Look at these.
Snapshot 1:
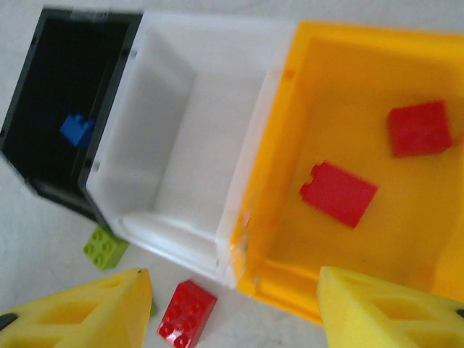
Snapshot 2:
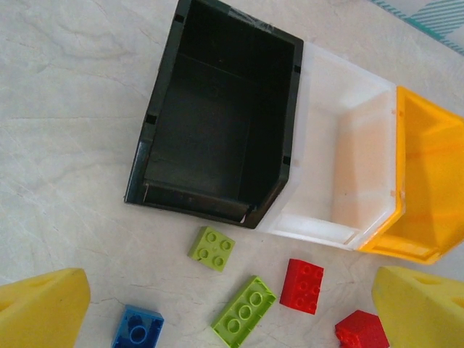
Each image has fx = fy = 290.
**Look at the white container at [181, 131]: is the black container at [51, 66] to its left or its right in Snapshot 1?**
left

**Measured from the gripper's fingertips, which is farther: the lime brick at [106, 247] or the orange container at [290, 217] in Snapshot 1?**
the lime brick

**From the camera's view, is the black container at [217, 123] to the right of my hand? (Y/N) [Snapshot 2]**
N

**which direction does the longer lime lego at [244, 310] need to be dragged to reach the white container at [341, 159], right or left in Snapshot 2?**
right

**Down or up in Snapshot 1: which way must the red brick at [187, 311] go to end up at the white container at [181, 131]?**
up

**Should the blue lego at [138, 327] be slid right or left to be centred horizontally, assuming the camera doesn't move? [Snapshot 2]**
right

